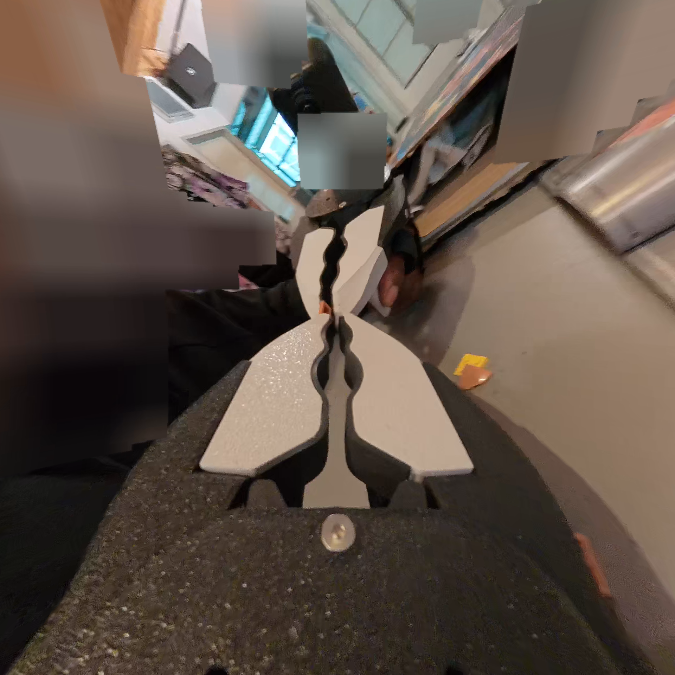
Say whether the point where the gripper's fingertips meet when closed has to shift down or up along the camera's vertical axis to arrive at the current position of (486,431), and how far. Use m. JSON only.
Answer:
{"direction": "down", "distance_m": 0.034}

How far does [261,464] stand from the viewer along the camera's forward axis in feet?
0.210

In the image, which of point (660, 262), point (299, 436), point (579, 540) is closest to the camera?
point (299, 436)

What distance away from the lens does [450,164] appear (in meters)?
0.376

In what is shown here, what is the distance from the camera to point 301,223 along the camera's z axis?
0.766 feet

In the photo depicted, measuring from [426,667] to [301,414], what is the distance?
50 mm

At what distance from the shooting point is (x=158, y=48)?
3.156 meters

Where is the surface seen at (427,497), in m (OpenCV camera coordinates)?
(0.019, 0.034, 0.061)

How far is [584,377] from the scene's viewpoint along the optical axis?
12.7 centimetres

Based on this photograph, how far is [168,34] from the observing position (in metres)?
3.136

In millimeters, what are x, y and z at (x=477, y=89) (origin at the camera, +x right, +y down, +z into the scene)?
(183, -323, 370)

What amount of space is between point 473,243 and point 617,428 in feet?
0.651

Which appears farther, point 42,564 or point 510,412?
point 42,564

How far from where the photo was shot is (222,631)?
39 millimetres

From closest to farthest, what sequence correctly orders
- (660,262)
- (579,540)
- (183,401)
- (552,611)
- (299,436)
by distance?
(552,611)
(299,436)
(579,540)
(660,262)
(183,401)

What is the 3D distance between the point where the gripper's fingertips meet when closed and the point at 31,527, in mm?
263

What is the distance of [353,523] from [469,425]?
4.1 cm

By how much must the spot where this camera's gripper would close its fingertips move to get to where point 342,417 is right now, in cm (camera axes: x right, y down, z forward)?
(0.6, 8.8, 13.4)

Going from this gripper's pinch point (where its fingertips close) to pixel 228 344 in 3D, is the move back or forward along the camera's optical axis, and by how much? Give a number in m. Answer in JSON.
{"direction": "forward", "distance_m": 0.238}

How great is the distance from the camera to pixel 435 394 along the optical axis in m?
0.084

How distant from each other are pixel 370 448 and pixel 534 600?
0.119 feet

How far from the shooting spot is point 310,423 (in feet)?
0.243

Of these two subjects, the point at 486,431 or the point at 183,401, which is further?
the point at 183,401

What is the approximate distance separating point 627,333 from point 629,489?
0.217 ft

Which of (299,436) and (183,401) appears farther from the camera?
(183,401)

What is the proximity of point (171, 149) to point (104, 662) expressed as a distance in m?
1.514

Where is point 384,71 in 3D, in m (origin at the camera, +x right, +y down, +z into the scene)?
(0.797, -4.516, 4.808)
